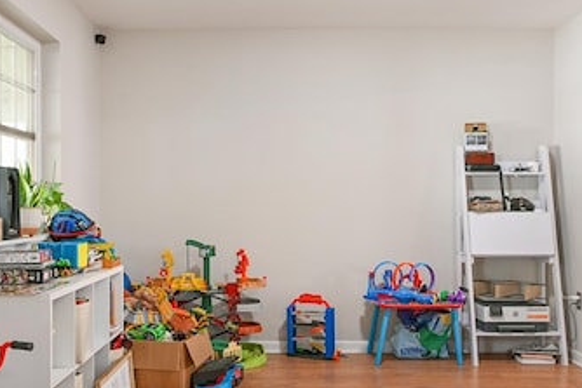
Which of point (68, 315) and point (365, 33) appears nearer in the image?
point (68, 315)

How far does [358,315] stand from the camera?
6063mm

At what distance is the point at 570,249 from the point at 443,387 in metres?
1.74

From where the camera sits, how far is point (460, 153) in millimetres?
5950

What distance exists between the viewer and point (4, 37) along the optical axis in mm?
4279

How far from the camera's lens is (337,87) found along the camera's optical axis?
6.14 meters

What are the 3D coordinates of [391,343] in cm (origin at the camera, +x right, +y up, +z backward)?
(79, -119, -599)

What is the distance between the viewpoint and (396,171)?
612cm

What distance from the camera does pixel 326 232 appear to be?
6.09 metres

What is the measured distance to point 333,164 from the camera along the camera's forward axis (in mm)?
6119

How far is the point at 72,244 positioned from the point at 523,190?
3.70m

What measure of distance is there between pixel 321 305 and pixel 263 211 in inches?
34.4

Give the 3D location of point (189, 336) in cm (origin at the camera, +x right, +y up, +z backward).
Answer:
(-65, -91, -480)

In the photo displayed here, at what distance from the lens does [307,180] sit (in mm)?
6113

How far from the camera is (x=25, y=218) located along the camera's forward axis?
401 centimetres

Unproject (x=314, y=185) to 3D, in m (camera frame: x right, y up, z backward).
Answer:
(0.19, 0.07, -6.11)

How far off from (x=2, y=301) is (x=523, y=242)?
400 centimetres

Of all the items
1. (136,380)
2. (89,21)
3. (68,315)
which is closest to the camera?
(68,315)

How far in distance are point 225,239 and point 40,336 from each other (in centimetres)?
309

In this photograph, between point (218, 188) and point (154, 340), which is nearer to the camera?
point (154, 340)

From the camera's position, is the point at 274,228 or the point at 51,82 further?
the point at 274,228

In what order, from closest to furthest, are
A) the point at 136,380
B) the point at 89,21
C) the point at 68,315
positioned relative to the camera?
the point at 68,315 < the point at 136,380 < the point at 89,21

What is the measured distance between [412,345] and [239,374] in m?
1.54
